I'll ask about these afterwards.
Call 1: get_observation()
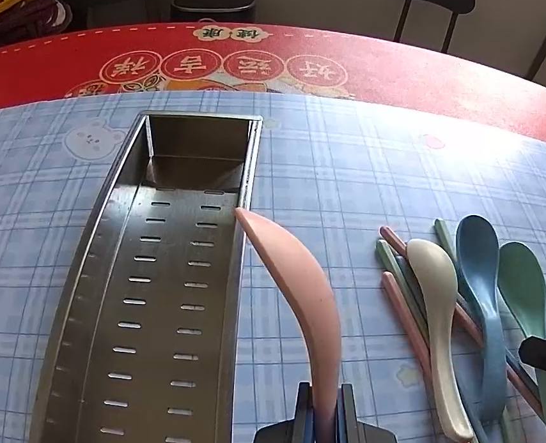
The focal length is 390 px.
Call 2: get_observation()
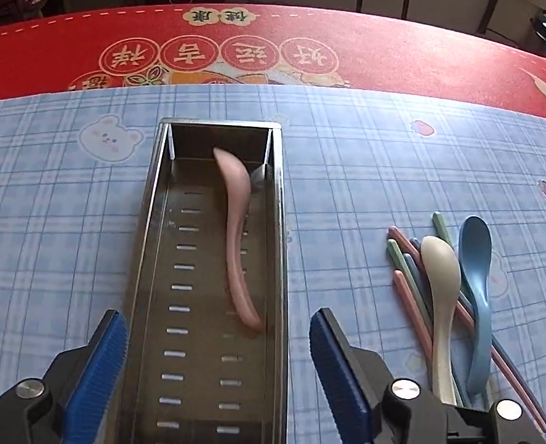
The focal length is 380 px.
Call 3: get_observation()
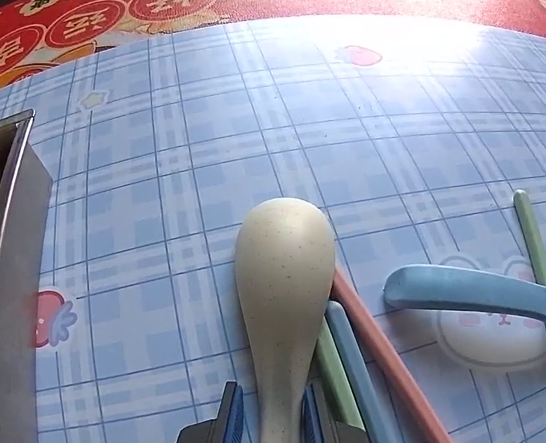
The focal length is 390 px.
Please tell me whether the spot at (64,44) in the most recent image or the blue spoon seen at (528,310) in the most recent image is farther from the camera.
It would be the spot at (64,44) in the most recent image.
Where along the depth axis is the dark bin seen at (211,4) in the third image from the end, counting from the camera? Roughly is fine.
Close to 954 mm.
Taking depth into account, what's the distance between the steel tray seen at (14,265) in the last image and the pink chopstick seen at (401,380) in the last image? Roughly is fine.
The distance is about 143 mm.
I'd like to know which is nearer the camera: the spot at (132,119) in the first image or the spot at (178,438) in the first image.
That's the spot at (178,438) in the first image.
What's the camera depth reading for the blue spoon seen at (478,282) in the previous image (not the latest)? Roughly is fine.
Its depth is about 273 mm.
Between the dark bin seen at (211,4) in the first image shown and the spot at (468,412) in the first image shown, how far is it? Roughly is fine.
Straight line: 1083 mm.
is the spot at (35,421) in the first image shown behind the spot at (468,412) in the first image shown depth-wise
No
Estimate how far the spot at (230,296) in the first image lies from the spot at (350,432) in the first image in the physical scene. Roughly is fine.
115 mm
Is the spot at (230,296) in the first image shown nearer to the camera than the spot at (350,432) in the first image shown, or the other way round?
The closer one is the spot at (350,432) in the first image shown.
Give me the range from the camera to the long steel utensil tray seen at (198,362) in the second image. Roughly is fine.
It's about 229 mm away.
